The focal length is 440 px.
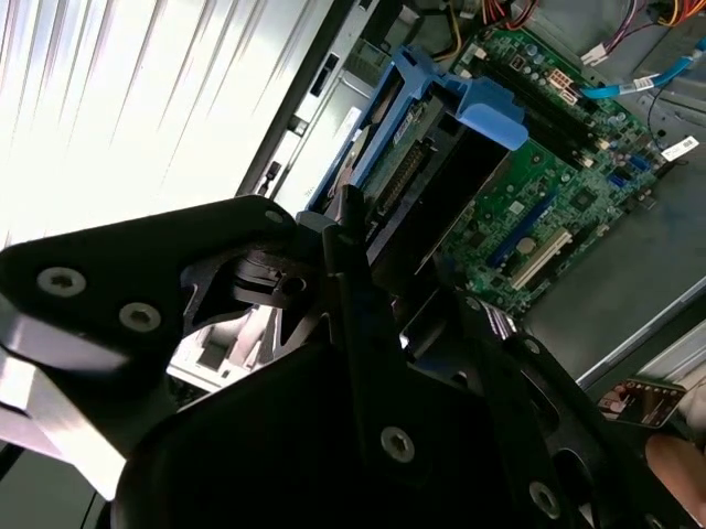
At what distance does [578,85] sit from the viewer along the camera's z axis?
1.294 ft

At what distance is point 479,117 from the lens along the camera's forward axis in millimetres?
114

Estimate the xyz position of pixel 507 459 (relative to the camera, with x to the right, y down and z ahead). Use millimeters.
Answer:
(27, 34, 75)

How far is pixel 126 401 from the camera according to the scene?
68 mm

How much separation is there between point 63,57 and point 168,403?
492 mm

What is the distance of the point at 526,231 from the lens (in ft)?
1.573

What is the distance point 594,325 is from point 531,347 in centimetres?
37.4

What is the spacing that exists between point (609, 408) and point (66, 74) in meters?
0.785

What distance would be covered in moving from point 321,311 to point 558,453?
0.216 feet

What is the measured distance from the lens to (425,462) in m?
0.067

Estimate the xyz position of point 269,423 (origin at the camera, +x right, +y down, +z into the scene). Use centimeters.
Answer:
(-1.3, 2.5, 6.8)

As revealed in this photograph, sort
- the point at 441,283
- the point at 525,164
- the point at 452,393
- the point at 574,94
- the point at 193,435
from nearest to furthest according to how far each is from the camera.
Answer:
the point at 193,435 → the point at 452,393 → the point at 441,283 → the point at 574,94 → the point at 525,164

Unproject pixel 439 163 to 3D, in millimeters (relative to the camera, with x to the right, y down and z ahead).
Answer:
(25, -28, 123)

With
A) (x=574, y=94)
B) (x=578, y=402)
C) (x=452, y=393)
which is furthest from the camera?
(x=574, y=94)

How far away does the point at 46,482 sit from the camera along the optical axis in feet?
4.786

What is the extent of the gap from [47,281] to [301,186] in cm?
25.5

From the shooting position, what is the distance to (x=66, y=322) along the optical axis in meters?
0.063

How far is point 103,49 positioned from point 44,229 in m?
0.240

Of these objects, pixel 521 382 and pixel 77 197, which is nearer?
pixel 521 382

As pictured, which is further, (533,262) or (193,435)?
(533,262)

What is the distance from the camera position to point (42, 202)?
1.668 feet

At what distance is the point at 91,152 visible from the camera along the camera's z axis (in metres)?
0.475
